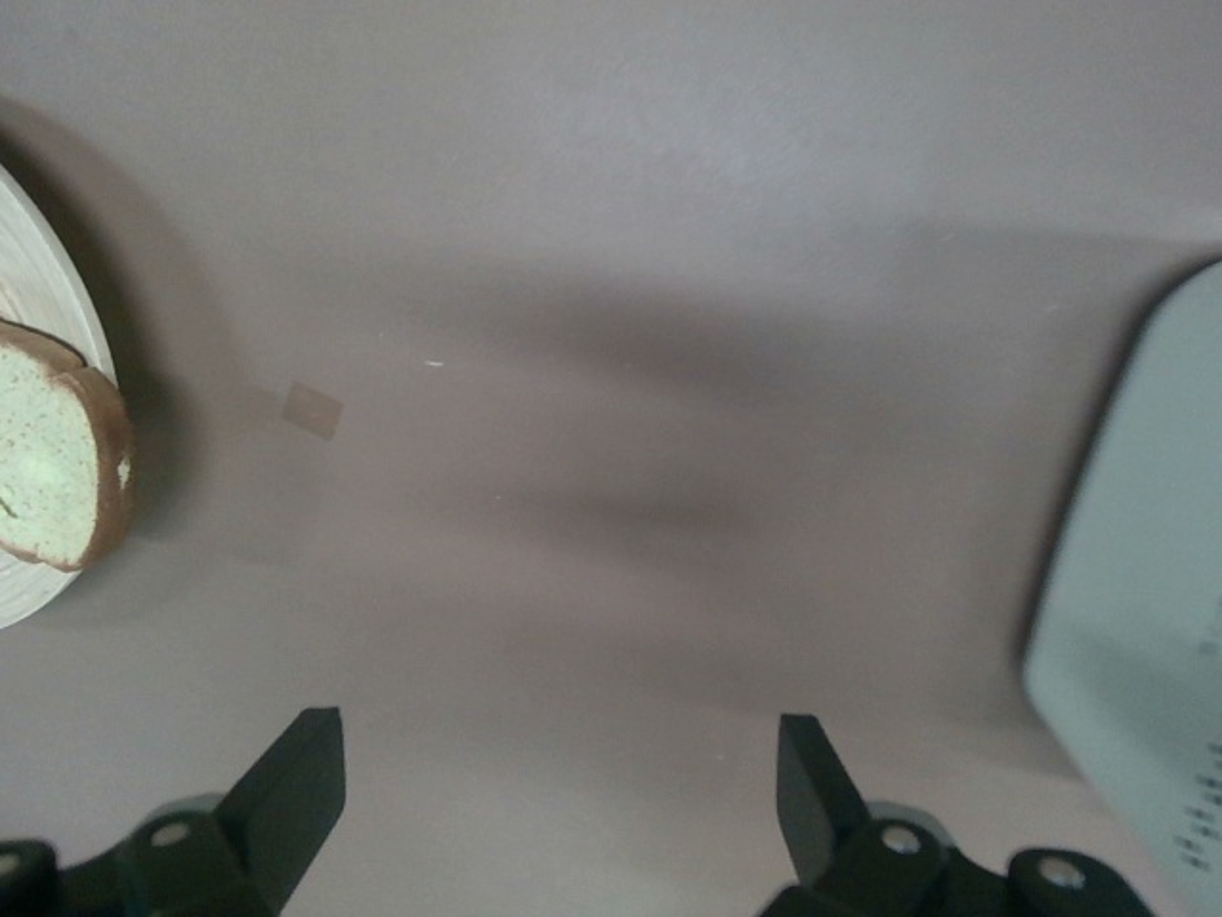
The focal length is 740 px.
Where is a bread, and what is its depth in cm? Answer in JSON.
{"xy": [65, 428], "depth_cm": 33.7}
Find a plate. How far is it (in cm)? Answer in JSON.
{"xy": [44, 297], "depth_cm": 35.3}
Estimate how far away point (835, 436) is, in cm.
36.9
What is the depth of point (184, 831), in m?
0.11
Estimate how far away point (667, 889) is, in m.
0.47
